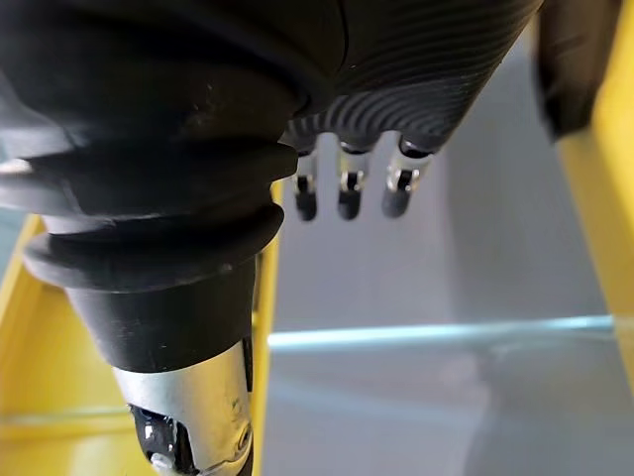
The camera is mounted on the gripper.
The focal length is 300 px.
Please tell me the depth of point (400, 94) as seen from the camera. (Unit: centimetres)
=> 7.3
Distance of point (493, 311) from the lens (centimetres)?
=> 77.9
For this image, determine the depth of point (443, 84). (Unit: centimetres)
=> 6.9
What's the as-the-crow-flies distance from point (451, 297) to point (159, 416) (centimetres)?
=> 89.7
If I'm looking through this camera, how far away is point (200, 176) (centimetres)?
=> 5.3
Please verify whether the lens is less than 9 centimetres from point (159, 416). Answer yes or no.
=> yes
